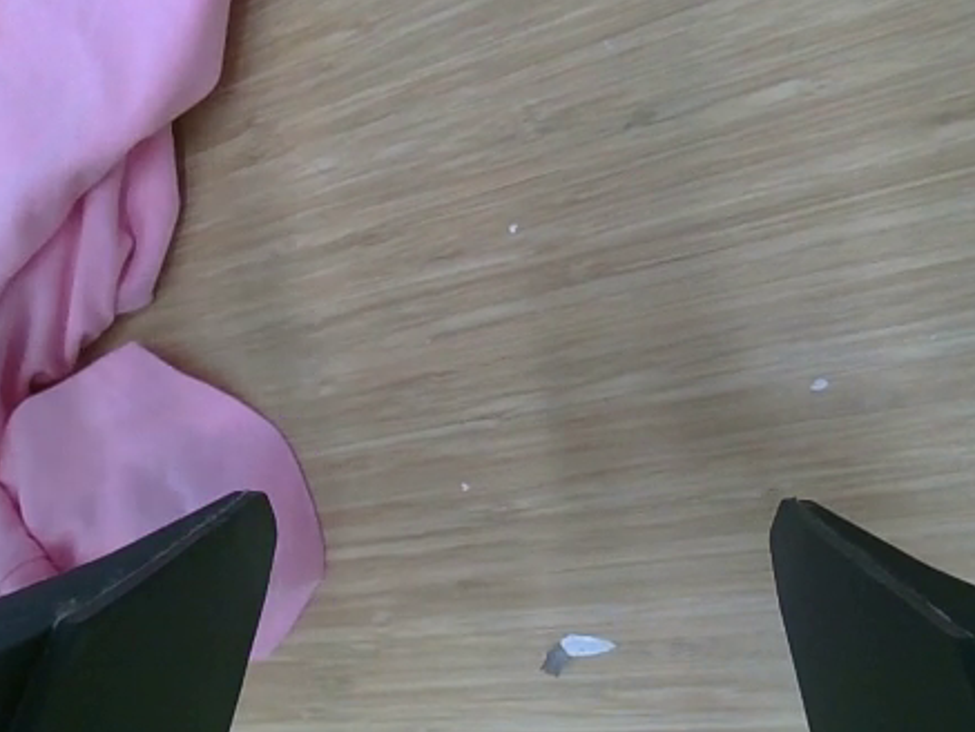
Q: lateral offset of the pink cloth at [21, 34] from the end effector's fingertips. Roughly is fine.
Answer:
Left by 17 cm.
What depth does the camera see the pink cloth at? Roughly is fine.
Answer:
29 cm.
